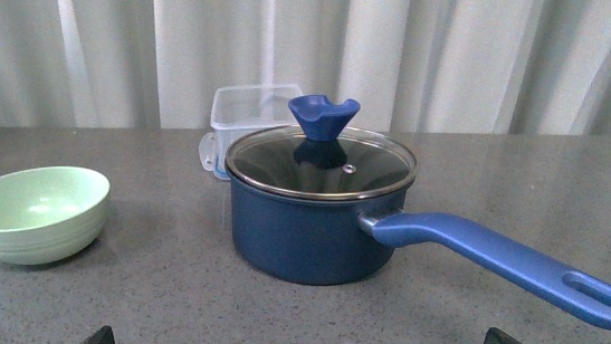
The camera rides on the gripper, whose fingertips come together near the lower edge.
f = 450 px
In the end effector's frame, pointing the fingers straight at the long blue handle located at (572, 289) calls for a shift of 0.158 meters to the right and 0.069 meters down.
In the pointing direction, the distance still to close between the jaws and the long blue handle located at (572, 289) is 0.111 meters.
